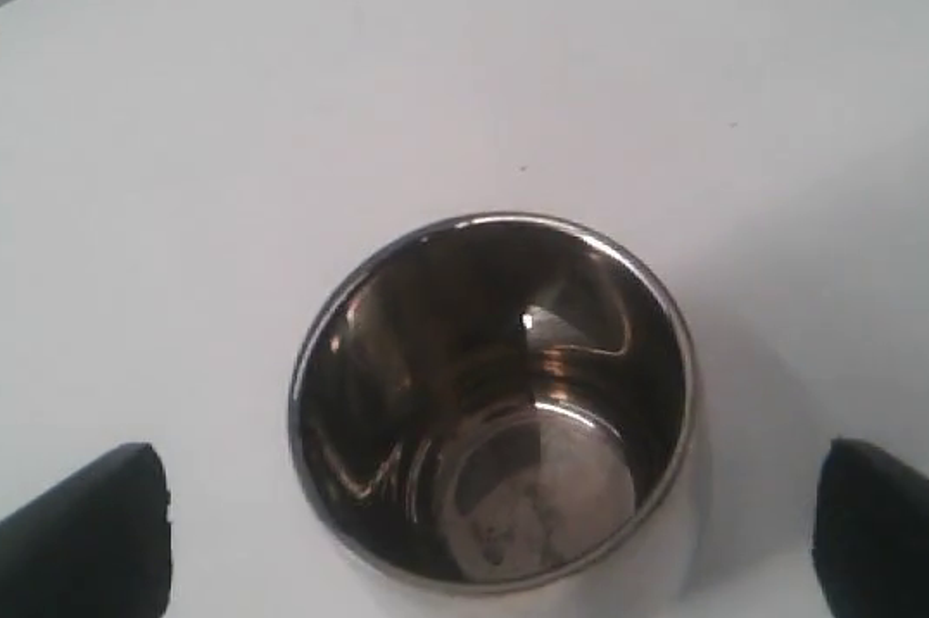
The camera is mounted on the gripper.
Compute the depth of the small steel cup in camera coordinates. Give it in cm.
=> 19.8cm.
If the jaws kept going straight ahead, would they pass within 1cm of the small steel cup? (Y/N)
=> N.
